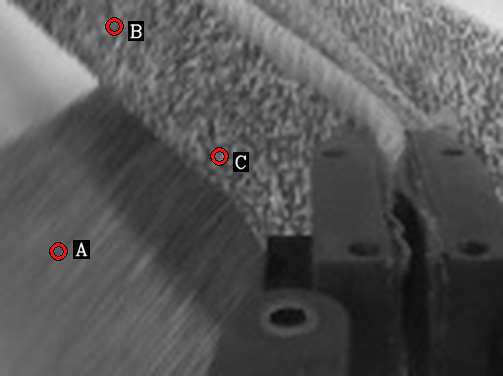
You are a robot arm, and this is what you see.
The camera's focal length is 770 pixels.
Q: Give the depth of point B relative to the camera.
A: Roughly 16.0 cm from the viewpoint.
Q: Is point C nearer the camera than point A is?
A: Yes.
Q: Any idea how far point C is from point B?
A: I'd say 4.5 cm.
